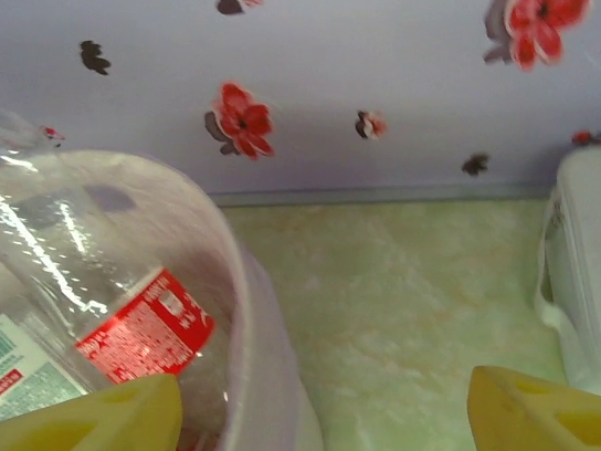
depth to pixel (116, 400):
8 centimeters
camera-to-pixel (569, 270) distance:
37 centimeters
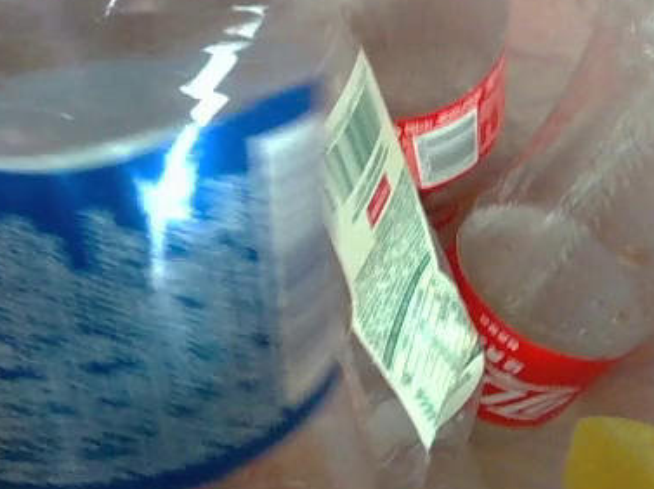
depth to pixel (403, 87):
20 centimeters
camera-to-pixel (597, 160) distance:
21 centimeters
